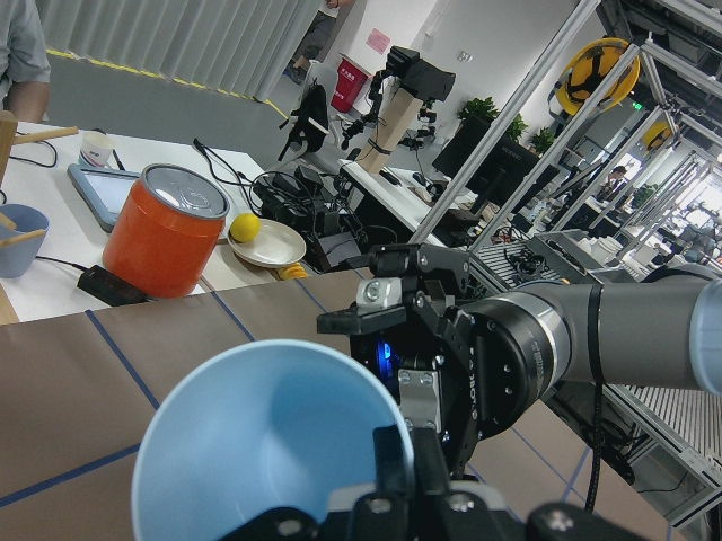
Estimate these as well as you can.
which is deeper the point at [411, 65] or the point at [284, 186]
The point at [411, 65].
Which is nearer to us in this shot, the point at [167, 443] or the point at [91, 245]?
The point at [167, 443], by the look of it.
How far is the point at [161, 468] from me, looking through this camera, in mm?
Its depth is about 159 millimeters.
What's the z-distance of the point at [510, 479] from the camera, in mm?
About 1038 millimeters.
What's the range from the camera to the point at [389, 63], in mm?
Close to 2198 millimeters.
